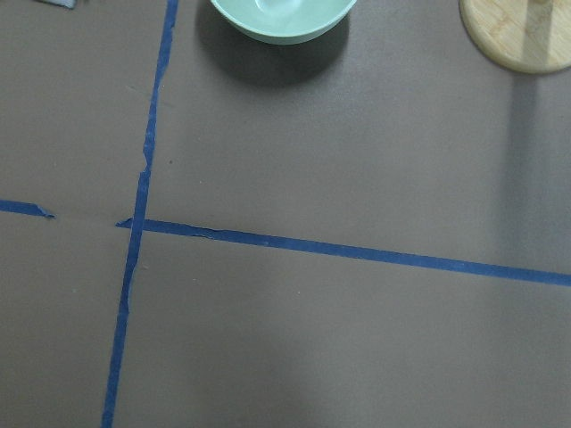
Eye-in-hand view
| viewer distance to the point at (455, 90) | 14 inches |
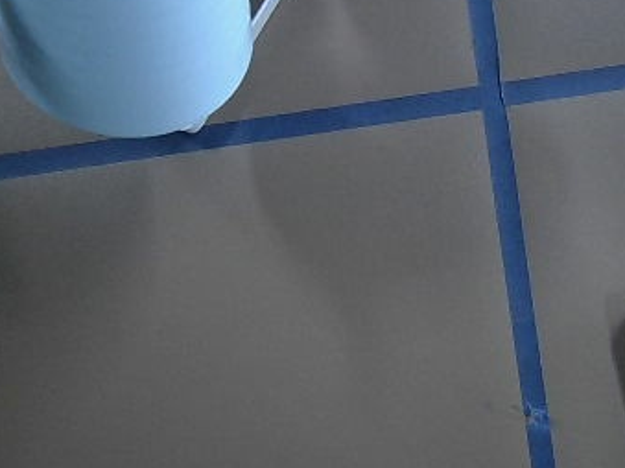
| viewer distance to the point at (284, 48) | 14 inches |
